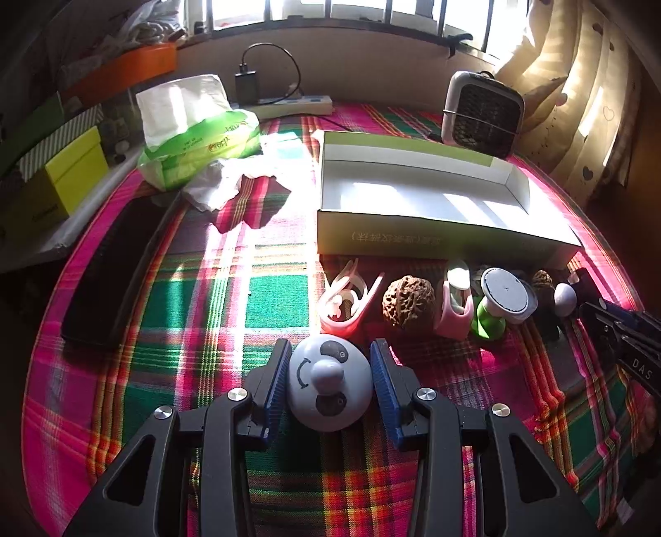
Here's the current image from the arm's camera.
Operator: Is pixel [392, 342] or is pixel [403, 128] the farther one from the camera?
Robot: Pixel [403, 128].
Operator: Could you tell me how far apart pixel [180, 398] and pixel [267, 424] really are?
Robot: Roughly 72 millimetres.
Operator: Identify the one closer to the camera: pixel [267, 424] or pixel [180, 398].
Robot: Pixel [267, 424].
Operator: What's the camera depth reading for pixel [150, 154]?
Robot: Roughly 196 millimetres.
Operator: Please tell me the depth of pixel [465, 460] as seen from the camera.
Robot: Roughly 91 millimetres.
Operator: For this image, determine the depth of pixel [206, 402].
Robot: Roughly 108 millimetres.
